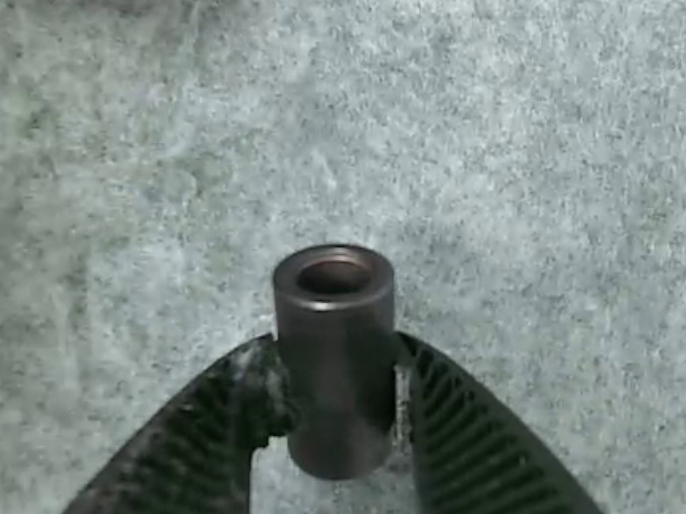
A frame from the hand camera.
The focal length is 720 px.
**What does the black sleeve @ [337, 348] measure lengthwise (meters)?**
0.042 m

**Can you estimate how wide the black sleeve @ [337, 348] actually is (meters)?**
0.019 m

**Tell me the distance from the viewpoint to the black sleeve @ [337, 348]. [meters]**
0.114 m

